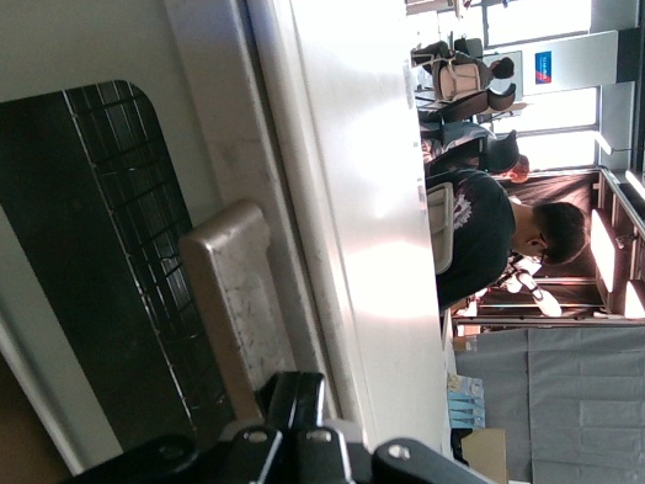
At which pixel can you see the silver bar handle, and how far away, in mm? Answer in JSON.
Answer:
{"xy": [238, 302], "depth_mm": 136}

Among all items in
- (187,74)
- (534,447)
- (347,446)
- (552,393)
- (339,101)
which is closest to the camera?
(347,446)

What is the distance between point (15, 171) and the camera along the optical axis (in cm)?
19.3

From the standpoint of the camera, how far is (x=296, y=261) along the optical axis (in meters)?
0.15

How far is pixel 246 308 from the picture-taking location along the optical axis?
0.457ft

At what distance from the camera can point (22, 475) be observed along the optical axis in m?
0.27

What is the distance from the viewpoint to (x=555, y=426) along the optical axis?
2.69 metres

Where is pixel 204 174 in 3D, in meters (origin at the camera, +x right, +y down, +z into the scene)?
(-0.037, -0.021, 0.148)

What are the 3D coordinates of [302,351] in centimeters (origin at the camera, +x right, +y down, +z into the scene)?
(-0.7, 3.7, 16.2)

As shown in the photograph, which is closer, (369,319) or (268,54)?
(268,54)

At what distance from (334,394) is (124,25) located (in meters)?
0.14

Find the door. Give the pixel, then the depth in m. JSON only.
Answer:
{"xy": [95, 253], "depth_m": 0.211}

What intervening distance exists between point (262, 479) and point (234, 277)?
5.4 centimetres

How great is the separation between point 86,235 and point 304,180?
4.65 inches

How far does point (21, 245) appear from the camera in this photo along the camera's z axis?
0.679 feet

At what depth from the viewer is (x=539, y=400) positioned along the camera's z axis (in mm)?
2647

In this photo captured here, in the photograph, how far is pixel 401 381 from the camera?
247mm

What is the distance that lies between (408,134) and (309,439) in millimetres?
207

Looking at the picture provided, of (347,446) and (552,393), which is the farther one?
(552,393)
